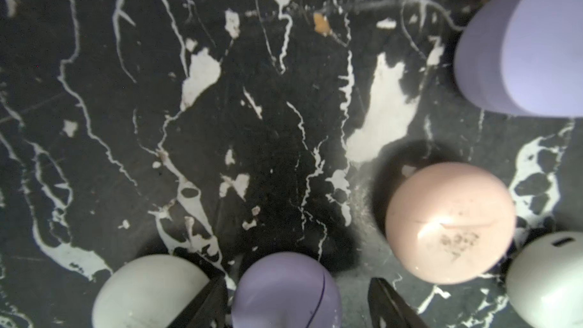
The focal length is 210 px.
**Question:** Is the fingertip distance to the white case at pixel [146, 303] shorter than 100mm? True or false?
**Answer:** true

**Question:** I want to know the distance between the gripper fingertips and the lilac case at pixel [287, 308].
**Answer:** Distance from the claw tips to the lilac case at pixel [287, 308] is estimated at 0.4in.

